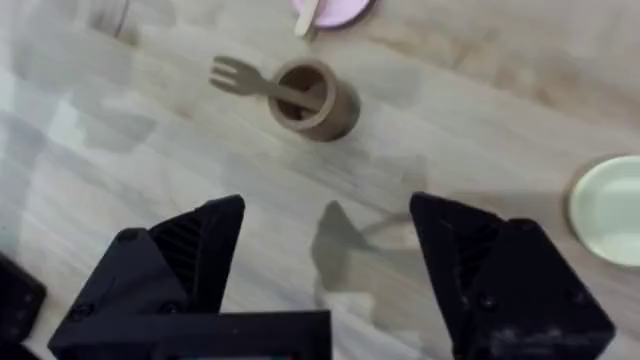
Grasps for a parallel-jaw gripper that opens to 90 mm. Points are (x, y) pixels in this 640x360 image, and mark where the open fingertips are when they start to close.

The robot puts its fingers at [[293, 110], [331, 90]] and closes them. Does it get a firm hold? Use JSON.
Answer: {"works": false, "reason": "too_narrow"}

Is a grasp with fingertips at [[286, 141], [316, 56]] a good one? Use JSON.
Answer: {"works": true}

